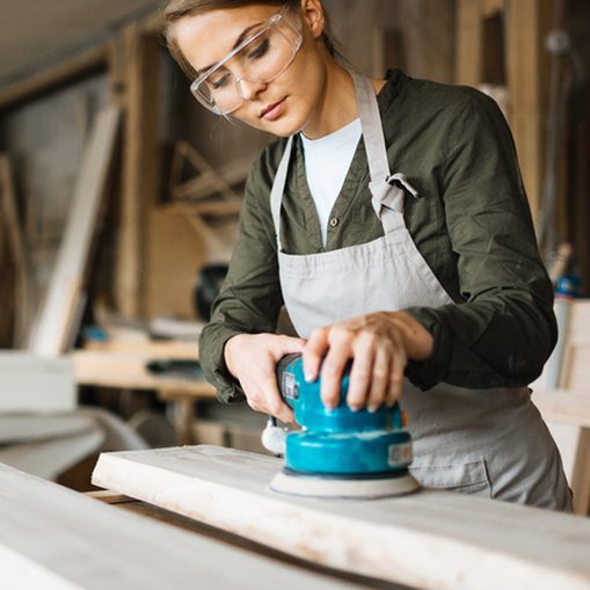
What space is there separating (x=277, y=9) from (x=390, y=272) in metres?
0.45

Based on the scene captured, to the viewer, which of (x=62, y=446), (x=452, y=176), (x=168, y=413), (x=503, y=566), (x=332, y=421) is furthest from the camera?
(x=168, y=413)

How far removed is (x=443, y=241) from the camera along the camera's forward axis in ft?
5.33

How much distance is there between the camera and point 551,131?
13.5 ft

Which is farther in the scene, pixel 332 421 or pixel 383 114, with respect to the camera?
pixel 383 114

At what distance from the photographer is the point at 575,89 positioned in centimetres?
432

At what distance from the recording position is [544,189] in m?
4.10

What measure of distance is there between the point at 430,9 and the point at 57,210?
428 cm

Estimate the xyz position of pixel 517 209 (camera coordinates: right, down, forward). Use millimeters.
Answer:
(318, -123, 1493)

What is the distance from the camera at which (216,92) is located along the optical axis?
171 cm

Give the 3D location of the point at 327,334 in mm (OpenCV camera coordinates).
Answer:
(38, 46, 1225)

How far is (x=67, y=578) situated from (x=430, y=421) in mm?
809

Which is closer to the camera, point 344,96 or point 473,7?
point 344,96

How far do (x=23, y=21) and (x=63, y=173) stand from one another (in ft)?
5.73

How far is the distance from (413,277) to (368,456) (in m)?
0.45

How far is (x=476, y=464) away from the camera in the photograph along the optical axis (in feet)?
5.50

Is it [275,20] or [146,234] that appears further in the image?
[146,234]

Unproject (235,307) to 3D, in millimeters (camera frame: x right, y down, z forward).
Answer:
(-105, 23, 1843)

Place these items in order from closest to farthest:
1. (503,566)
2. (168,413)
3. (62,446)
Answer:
(503,566) < (62,446) < (168,413)

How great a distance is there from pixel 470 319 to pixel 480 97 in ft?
1.48

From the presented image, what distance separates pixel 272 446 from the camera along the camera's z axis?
1.61 meters

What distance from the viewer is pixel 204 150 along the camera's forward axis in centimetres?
686

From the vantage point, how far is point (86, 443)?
14.2 ft
